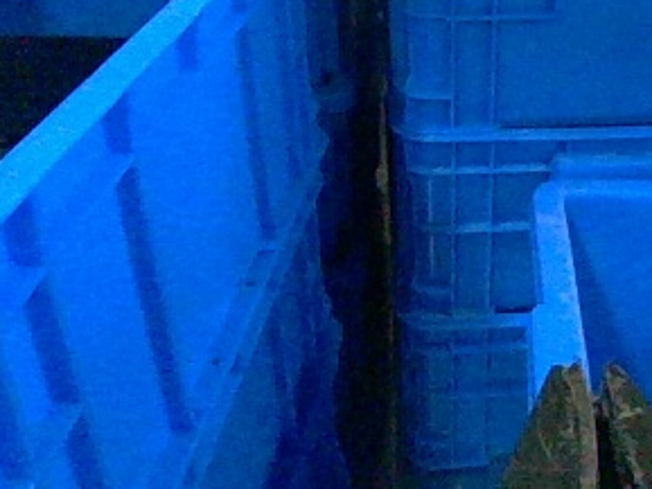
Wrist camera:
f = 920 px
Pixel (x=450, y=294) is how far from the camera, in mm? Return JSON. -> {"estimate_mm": 671}
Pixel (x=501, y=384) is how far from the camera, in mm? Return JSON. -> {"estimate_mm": 728}
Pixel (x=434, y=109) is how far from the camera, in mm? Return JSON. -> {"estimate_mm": 591}
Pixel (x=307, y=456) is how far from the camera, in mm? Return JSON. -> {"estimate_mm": 612}
